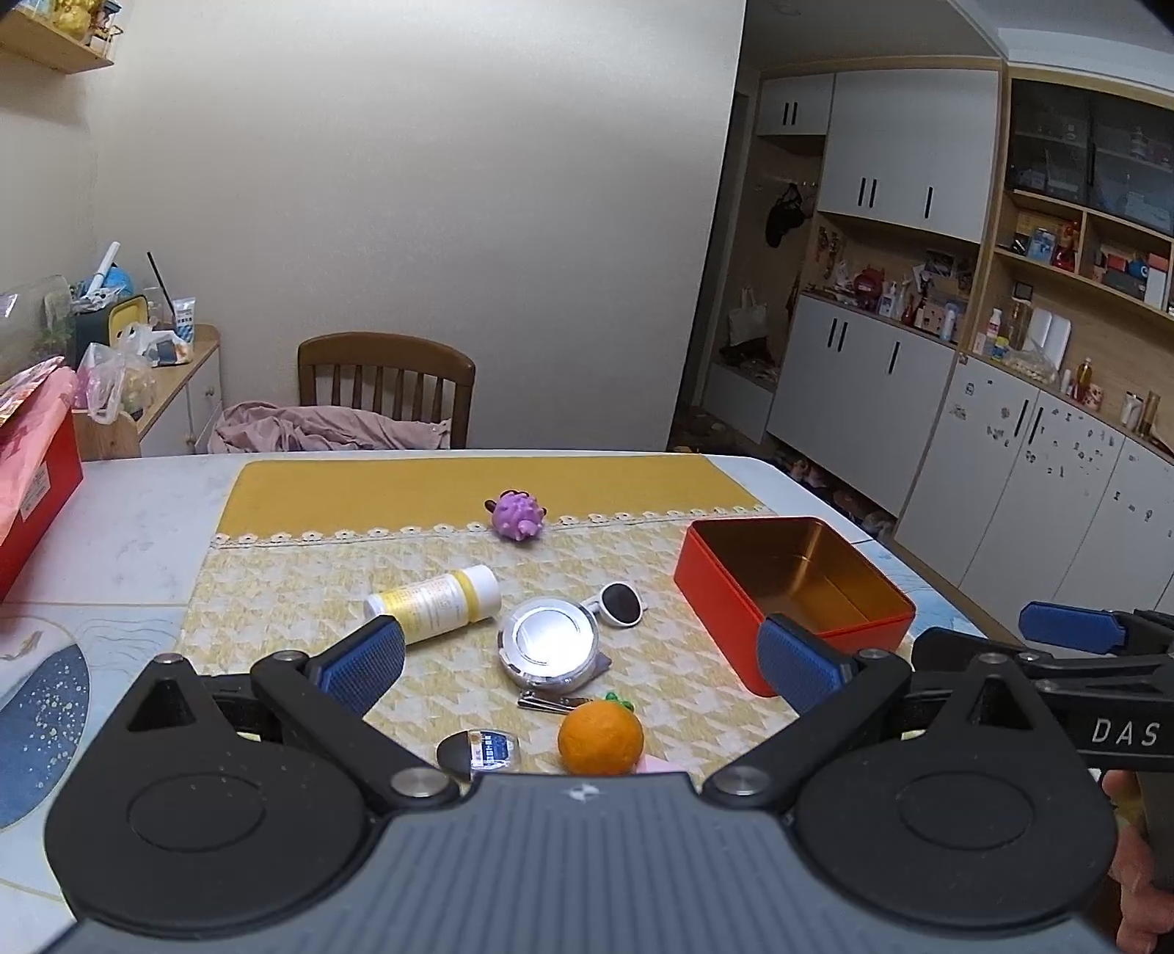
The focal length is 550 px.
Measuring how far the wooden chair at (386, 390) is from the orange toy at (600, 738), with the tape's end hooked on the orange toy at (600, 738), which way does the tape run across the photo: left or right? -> Left
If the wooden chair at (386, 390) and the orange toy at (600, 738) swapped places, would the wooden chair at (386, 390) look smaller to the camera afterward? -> No
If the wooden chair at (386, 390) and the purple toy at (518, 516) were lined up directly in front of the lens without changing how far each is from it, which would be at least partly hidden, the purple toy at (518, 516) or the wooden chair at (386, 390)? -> The wooden chair
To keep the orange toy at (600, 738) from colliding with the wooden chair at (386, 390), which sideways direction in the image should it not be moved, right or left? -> Left
